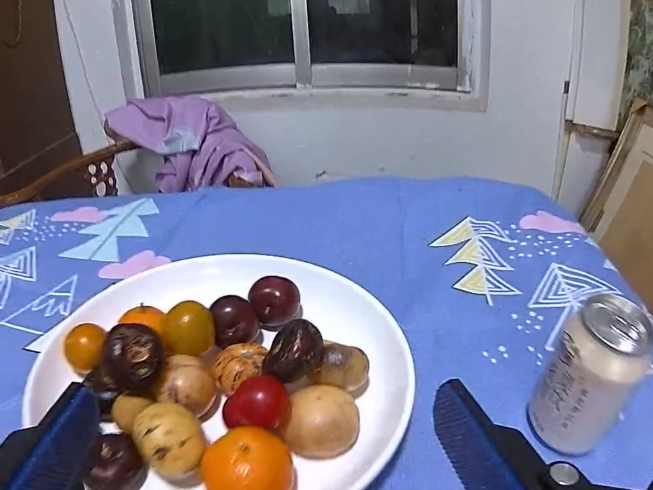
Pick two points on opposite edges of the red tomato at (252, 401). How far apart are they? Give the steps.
Physical size ≈ 3.4 cm
Opposite edges: (226, 401), (289, 403)
Size in pixels = sqrt((289 - 226)^2 + (403 - 401)^2) = 63 px
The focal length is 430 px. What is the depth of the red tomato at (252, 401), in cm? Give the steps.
Depth = focal length * physical size / size in pixels = 430 * 3.4 / 63 = 23.2 cm
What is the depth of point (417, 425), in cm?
24.9
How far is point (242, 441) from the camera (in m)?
0.198
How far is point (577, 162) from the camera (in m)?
1.127
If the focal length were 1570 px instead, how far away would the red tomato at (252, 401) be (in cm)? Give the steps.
Depth = focal length * physical size / size in pixels = 1570 * 3.4 / 63 = 84.7 cm
